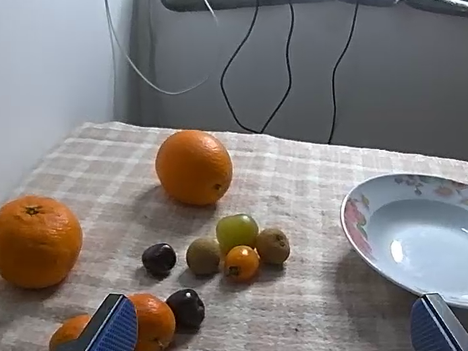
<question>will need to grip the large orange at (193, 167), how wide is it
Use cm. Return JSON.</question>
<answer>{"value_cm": 7}</answer>
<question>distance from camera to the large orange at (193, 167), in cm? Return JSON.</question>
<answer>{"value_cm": 35}</answer>
